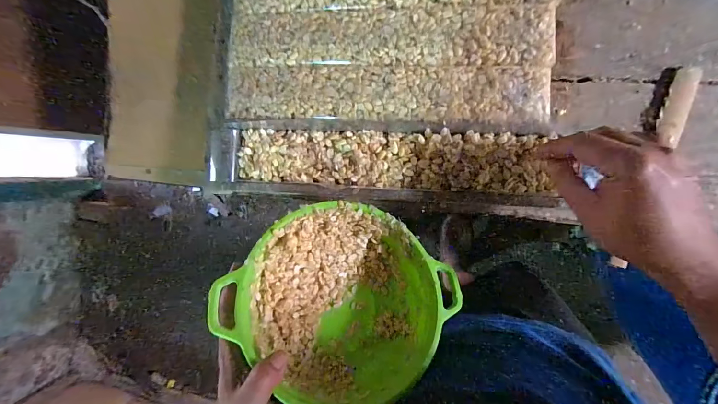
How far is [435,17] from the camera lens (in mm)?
362

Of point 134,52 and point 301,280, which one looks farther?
point 134,52

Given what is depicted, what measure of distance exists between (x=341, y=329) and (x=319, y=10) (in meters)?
0.38

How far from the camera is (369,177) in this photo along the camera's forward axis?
1.254 ft

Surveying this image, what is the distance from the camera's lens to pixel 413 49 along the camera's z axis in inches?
14.51

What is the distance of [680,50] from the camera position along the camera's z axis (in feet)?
1.17

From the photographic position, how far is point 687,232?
0.23m

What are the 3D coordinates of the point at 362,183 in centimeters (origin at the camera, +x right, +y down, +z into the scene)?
(0.4, -2.1, 38.3)

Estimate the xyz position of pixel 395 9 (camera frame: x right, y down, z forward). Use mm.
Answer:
(41, -215, 371)

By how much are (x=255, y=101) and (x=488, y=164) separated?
0.921 ft

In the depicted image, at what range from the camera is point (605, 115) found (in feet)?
1.21

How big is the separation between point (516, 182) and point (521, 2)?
0.19 meters

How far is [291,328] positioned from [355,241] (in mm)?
126

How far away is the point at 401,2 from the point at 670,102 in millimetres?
308

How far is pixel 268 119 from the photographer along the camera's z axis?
400 mm

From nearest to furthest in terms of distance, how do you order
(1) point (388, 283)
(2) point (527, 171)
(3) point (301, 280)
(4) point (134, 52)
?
1. (2) point (527, 171)
2. (3) point (301, 280)
3. (1) point (388, 283)
4. (4) point (134, 52)

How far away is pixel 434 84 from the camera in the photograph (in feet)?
1.19

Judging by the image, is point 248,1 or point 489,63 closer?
point 489,63

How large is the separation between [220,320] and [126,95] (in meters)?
0.47

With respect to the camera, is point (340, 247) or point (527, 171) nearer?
point (527, 171)

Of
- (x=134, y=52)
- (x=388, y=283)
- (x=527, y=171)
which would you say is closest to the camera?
(x=527, y=171)

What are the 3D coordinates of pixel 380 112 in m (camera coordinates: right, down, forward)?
(0.024, -0.102, 0.376)

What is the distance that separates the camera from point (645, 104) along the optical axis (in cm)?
36.1
